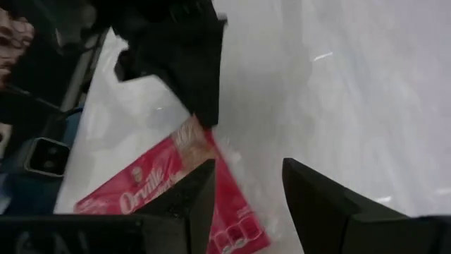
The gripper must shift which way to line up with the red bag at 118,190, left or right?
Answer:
Left, that's it.
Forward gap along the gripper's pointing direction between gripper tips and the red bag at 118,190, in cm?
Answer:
The red bag at 118,190 is 7.7 cm ahead.
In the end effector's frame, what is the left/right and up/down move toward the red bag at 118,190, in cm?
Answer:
Go 11.0 cm left and 7.0 cm down.
